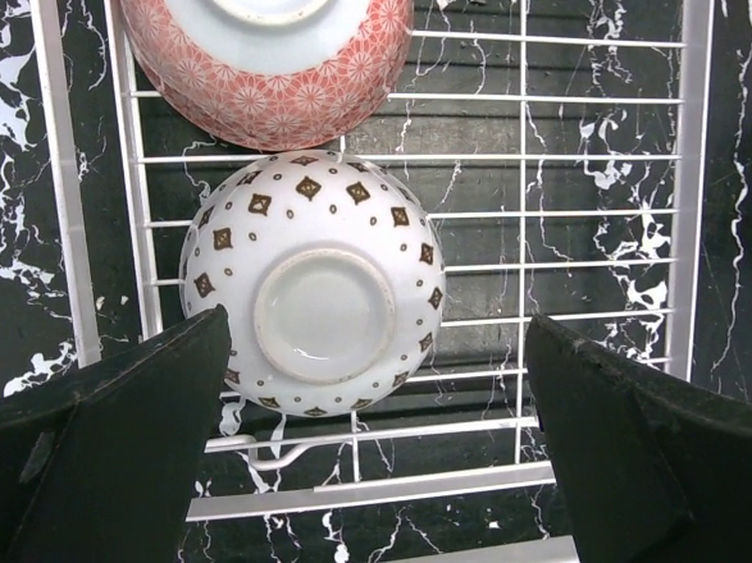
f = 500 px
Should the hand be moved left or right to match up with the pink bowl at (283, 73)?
Left.
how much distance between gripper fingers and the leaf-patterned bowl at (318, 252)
~0.034 m.
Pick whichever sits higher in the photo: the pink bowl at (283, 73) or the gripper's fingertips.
The pink bowl at (283, 73).
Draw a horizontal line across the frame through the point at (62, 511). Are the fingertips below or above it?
Above.
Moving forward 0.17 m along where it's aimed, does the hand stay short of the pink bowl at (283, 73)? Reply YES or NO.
NO.
